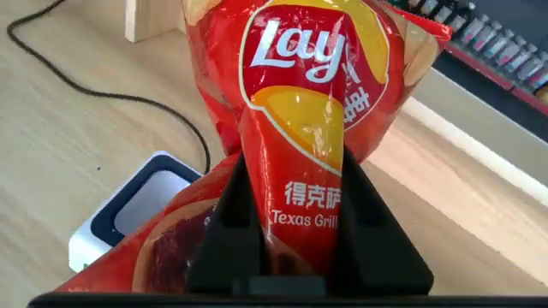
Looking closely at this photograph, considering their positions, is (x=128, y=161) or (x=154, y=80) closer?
(x=128, y=161)

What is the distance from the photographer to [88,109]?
345 millimetres

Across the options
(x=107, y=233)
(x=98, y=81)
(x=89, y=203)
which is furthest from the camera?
(x=98, y=81)

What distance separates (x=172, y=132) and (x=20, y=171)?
15.9 cm

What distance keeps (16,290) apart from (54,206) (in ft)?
0.240

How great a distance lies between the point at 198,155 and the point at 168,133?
0.050 meters

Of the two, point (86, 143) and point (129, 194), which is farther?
point (86, 143)

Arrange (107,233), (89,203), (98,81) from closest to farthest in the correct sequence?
(107,233)
(89,203)
(98,81)

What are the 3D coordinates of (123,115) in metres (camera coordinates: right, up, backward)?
(-0.192, 0.048, -0.360)

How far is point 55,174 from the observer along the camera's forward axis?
28.2cm

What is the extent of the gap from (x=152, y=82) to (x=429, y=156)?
1.456ft

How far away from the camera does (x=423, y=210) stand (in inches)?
18.97

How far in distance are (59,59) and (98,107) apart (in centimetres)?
10.2

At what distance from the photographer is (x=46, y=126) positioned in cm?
31.1

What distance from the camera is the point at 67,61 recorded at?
0.383m

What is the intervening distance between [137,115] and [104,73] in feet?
0.295

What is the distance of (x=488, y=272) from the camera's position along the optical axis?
18.22 inches

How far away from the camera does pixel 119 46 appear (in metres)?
0.441

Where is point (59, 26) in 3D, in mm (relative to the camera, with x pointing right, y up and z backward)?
(-323, 194, -422)

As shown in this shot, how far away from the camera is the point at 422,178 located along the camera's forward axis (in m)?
0.463

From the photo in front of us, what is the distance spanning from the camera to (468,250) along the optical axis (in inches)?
18.68

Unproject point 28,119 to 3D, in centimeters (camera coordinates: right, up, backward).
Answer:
(-27.0, 3.8, -30.8)

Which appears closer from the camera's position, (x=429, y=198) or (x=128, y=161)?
(x=128, y=161)
